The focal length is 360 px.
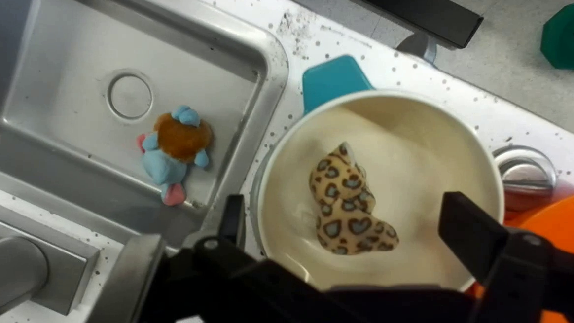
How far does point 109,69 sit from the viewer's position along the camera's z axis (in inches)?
12.72

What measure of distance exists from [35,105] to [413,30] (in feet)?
2.413

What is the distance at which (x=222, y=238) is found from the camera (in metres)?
0.118

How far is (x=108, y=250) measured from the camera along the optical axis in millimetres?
289

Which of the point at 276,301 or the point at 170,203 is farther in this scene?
the point at 170,203

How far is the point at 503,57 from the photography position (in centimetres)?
81.0

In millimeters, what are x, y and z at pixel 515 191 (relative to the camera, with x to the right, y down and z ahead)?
(159, 21, 255)

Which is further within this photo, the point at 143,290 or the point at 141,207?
the point at 141,207

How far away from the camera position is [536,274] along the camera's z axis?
0.092 metres

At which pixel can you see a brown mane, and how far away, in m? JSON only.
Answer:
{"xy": [182, 137], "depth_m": 0.298}

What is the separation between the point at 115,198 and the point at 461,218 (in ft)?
0.857

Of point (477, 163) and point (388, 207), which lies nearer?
point (477, 163)

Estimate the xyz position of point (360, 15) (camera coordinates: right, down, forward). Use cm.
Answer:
(16.4, -32.8, 81.6)

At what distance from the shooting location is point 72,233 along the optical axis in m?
0.290

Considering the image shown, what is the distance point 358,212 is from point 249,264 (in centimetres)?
13.4

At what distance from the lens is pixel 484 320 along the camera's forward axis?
74 millimetres

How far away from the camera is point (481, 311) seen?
0.076 m

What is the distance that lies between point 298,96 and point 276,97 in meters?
0.016
